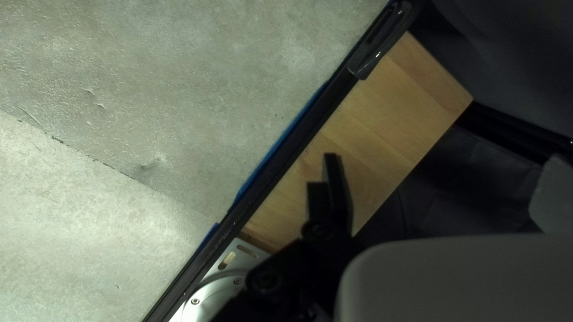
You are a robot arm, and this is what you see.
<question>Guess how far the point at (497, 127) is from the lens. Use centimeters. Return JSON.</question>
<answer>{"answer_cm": 46.9}</answer>
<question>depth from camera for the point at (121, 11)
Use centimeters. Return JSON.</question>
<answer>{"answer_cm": 30.7}</answer>
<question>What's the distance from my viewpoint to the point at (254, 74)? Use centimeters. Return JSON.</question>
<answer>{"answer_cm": 34.7}</answer>
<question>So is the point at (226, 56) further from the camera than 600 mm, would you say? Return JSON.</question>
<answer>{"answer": false}</answer>
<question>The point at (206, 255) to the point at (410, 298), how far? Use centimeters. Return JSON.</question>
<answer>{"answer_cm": 35.7}</answer>
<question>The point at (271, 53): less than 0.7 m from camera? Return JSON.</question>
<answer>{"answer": true}</answer>
